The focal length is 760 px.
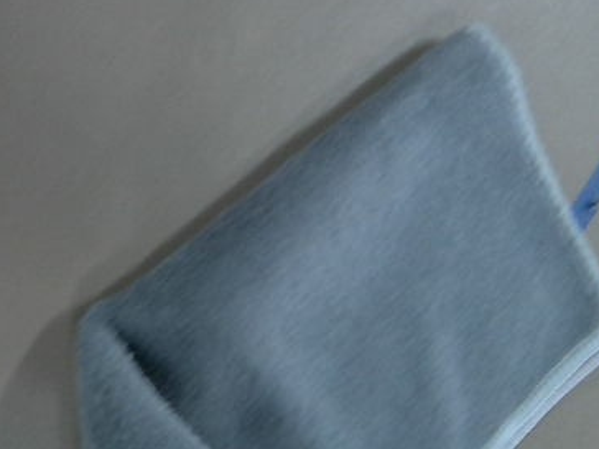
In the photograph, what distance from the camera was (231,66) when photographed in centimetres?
21.8

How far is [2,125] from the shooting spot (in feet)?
0.630

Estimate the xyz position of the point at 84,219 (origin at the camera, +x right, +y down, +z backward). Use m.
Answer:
(-0.058, -0.001, -0.201)

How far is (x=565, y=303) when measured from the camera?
0.868ft

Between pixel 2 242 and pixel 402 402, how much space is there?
128 mm

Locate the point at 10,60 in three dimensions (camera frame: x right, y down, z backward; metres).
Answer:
(-0.074, -0.043, -0.192)

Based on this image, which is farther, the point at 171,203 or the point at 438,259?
the point at 438,259

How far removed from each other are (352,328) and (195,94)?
0.083 metres

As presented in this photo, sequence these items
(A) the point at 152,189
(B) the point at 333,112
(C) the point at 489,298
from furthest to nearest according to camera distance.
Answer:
(C) the point at 489,298, (B) the point at 333,112, (A) the point at 152,189

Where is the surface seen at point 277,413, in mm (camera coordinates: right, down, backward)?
(-6, 54, -220)

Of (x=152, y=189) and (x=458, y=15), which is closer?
(x=152, y=189)

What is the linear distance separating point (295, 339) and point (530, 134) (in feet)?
0.348

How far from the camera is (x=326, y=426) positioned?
227 millimetres

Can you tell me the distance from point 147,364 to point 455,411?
10.2 cm

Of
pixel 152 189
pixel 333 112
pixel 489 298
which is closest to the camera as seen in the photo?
pixel 152 189

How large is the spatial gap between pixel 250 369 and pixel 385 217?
0.062 metres

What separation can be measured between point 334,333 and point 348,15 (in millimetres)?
96

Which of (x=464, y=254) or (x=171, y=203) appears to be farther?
(x=464, y=254)

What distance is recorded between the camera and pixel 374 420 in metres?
0.235

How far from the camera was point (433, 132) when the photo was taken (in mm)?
241

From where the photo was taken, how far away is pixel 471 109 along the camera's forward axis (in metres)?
0.247

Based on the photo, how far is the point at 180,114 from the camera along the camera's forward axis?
21.2 cm

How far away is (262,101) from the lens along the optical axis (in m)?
0.222
